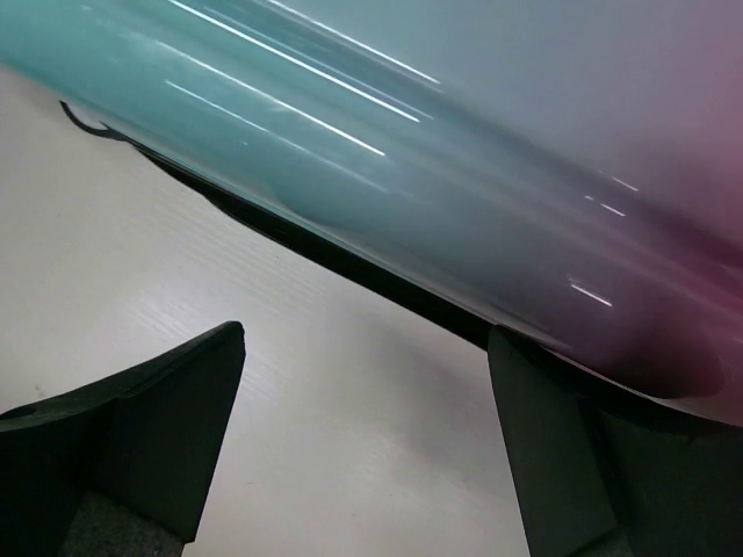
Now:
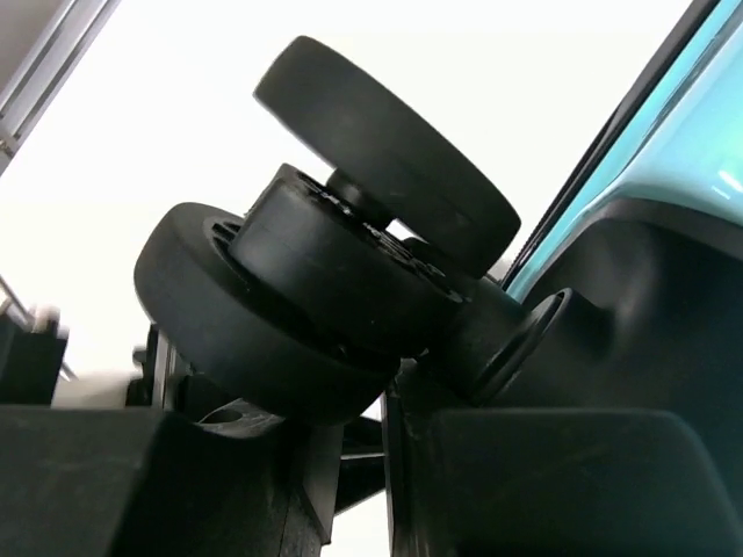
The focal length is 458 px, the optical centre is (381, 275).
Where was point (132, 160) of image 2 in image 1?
out of view
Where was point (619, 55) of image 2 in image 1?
out of view
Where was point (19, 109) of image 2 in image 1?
out of view
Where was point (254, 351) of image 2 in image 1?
moved
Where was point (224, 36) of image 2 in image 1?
out of view
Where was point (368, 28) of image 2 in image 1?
out of view
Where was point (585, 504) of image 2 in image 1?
on the gripper
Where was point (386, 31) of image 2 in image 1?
out of view
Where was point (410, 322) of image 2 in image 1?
moved
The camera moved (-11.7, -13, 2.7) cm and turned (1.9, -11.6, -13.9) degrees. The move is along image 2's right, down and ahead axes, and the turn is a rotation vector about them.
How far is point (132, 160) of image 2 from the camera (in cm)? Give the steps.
Match in image 1: out of view, so can't triangulate
Depth ≈ 37.3 cm
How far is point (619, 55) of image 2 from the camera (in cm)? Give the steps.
Match in image 1: out of view, so can't triangulate
Depth ≈ 27.3 cm
